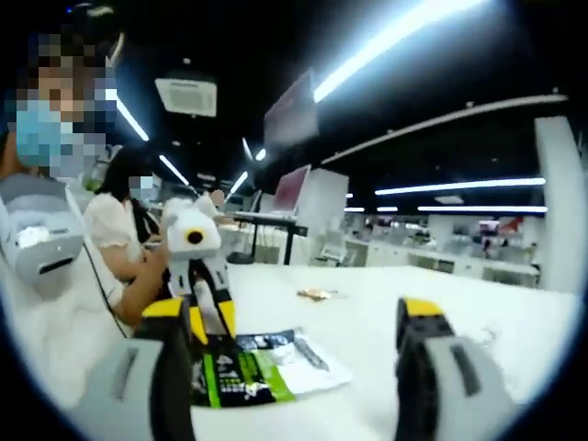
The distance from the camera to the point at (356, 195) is 17.7 feet.
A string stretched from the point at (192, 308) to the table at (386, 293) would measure 1.6 feet.
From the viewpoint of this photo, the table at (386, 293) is 1.6 feet away.
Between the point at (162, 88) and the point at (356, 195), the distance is 17.4 feet.
